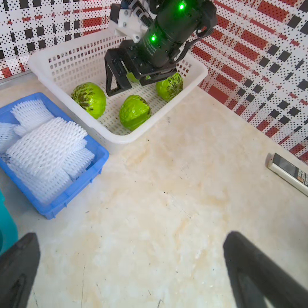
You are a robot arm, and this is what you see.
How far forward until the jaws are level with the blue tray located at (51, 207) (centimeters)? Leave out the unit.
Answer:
13.1
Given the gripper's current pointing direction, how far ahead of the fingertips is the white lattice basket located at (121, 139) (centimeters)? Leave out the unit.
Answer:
20.1
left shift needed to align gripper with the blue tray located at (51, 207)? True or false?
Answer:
True.
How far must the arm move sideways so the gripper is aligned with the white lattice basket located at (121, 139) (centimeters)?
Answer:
left: 1.5
